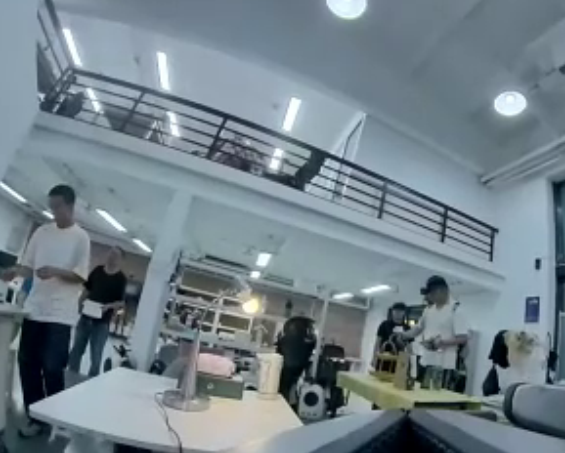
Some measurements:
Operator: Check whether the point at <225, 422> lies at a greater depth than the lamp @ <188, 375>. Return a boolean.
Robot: False
